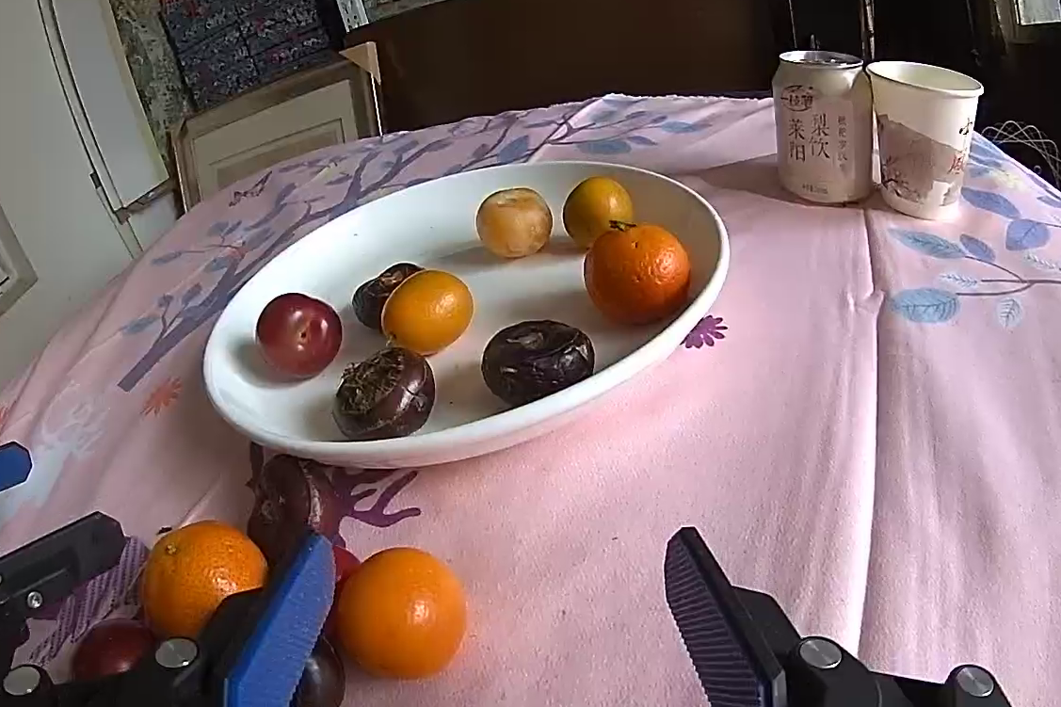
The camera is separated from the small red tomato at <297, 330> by 25.0cm.
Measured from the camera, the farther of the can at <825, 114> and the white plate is the white plate.
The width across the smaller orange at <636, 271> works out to 4.4cm.
